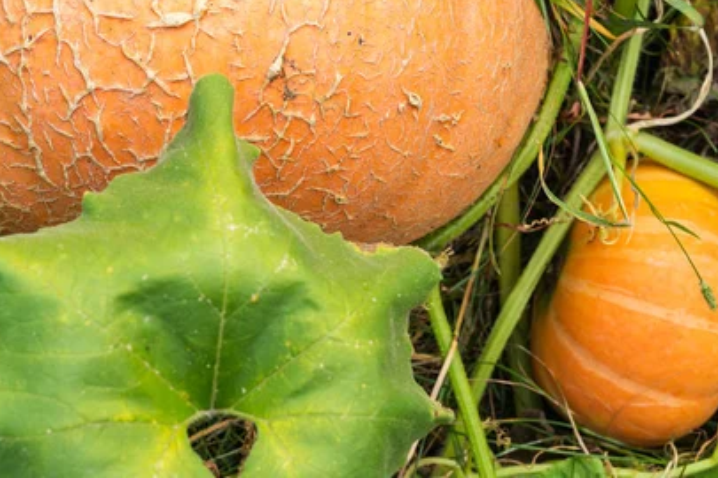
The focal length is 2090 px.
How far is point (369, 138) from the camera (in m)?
1.15
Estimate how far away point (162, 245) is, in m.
1.01
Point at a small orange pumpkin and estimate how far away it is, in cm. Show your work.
Location: (649, 312)
Edge pixels: (603, 432), (695, 181)
Size in the image = √((695 - 603)² + (432 - 181)²) = 267 px
True size ≈ 16.6 cm
Depth = focal length × true size / size in the image = 2090 × 16.6 / 267 = 129.9 cm
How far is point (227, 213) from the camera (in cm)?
101.7
